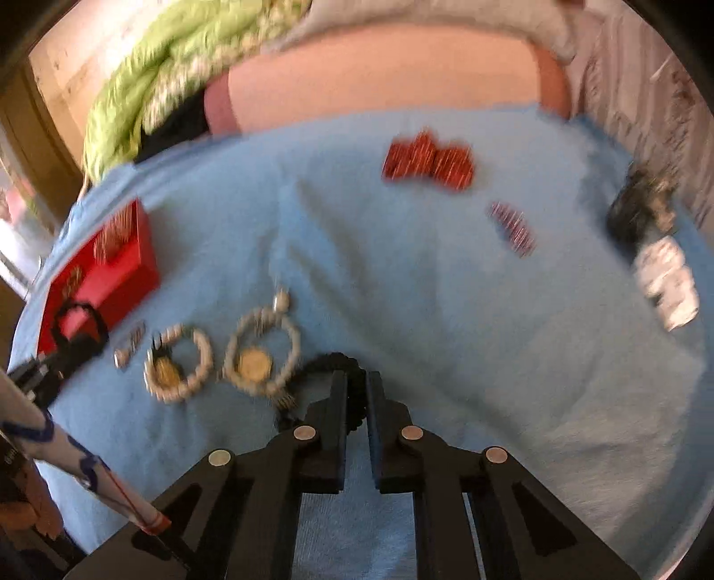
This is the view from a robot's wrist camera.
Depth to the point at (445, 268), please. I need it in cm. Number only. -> 18.2
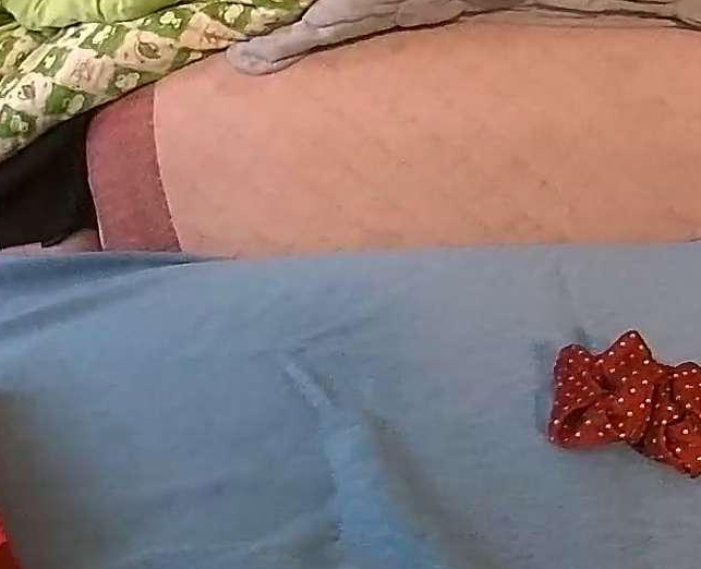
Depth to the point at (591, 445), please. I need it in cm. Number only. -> 30.6
